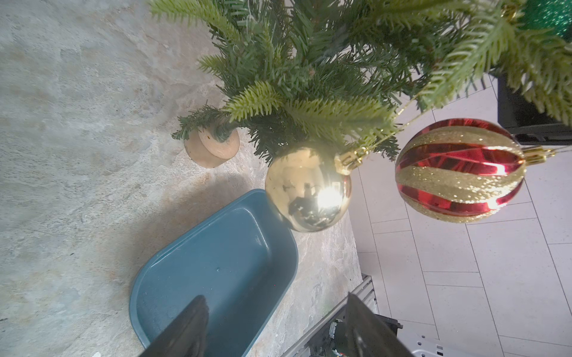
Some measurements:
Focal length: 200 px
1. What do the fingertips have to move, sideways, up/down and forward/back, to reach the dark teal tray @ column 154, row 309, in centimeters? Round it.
15 centimetres left, 15 centimetres down and 9 centimetres forward, gripper frame.
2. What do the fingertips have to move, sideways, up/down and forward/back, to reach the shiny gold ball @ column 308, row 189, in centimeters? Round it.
2 centimetres right, 3 centimetres up and 4 centimetres forward, gripper frame.
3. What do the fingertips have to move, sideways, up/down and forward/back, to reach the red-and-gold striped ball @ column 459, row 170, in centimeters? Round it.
12 centimetres right, 4 centimetres up and 6 centimetres forward, gripper frame.
